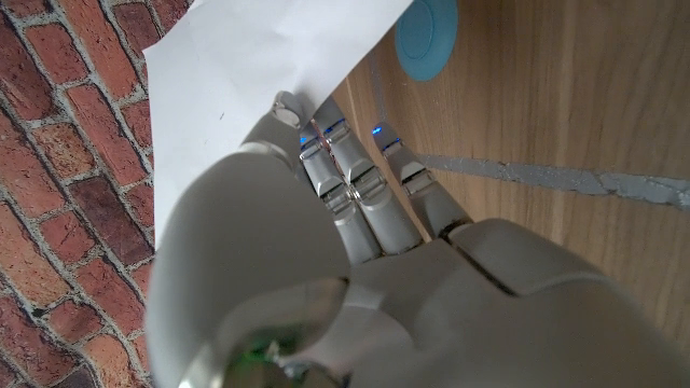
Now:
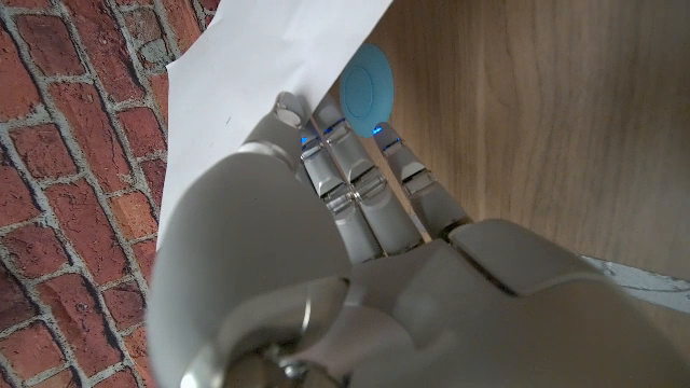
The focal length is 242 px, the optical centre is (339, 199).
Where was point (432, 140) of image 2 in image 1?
[503, 70]
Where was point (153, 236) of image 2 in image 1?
hidden
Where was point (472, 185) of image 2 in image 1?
[552, 117]
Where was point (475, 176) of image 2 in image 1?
[557, 104]
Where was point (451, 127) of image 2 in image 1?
[528, 50]
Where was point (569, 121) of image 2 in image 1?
out of view
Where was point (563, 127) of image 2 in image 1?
out of view
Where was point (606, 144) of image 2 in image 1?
out of view
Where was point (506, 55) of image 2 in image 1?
out of view
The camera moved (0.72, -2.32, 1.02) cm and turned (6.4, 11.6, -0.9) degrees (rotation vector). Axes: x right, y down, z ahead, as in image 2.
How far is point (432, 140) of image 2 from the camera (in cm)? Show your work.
Match in image 1: (503, 70)
Lens distortion: small, but non-square pixels can throw off triangulation
Estimated depth ≈ 23.7 cm
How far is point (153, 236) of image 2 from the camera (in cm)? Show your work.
Match in image 1: hidden, so can't triangulate
Estimated depth ≈ 51.5 cm
